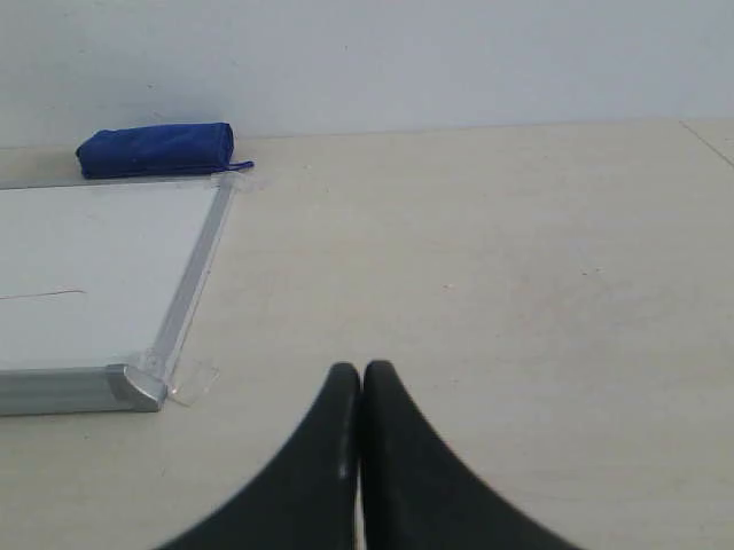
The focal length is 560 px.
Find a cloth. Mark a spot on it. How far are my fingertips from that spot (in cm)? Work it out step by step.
Where the fingertips would meet: at (362, 402), depth ≈ 12.0 cm
Cloth: at (156, 150), depth ≈ 57.4 cm
Forward = object depth − fingertip depth = 57.4 − 12.0 = 45.4 cm
Right of the fingertips ≈ -21.0 cm
Down from the fingertips ≈ -13.5 cm
Distance = √(forward² + right² + down²) = √(45.4² + (-21.0)² + (-13.5)²) = 51.8 cm
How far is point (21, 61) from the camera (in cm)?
61.4
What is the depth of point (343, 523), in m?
0.066
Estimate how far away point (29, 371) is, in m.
0.334
